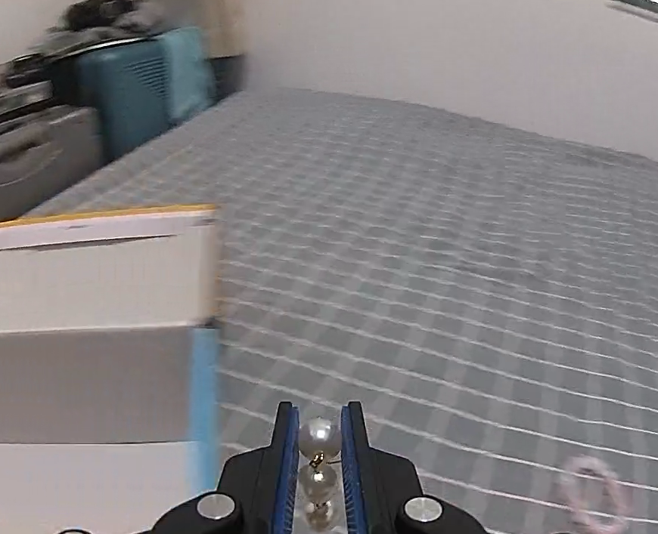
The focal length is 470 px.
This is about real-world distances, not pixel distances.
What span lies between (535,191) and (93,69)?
0.974 meters

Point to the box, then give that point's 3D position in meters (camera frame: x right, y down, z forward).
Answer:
[32,492], at (-0.233, 0.172, 0.280)

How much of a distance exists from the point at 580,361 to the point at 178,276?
465 mm

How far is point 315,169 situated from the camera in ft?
2.921

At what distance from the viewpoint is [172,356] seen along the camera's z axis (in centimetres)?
29.8

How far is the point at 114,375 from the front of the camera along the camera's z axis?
298 millimetres

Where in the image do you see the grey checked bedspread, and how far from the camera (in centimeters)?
(464, 281), 59.5 centimeters

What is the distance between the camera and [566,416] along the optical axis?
0.390m

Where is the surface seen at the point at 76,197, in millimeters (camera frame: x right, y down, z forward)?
(-465, -137, 769)

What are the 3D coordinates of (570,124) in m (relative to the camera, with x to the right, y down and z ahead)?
(0.601, -0.368, 1.020)

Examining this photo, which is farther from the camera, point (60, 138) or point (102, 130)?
point (102, 130)

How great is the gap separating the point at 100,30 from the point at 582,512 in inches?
48.85

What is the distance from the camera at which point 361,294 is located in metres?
0.554

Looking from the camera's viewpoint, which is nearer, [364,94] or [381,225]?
[381,225]

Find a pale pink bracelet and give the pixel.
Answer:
(596,496)

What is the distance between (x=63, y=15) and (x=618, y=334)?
53.37 inches

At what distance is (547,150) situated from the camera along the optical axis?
99.2 cm

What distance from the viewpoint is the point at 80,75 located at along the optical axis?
2.940ft

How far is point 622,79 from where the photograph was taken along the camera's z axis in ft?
2.980

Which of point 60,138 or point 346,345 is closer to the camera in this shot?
point 346,345
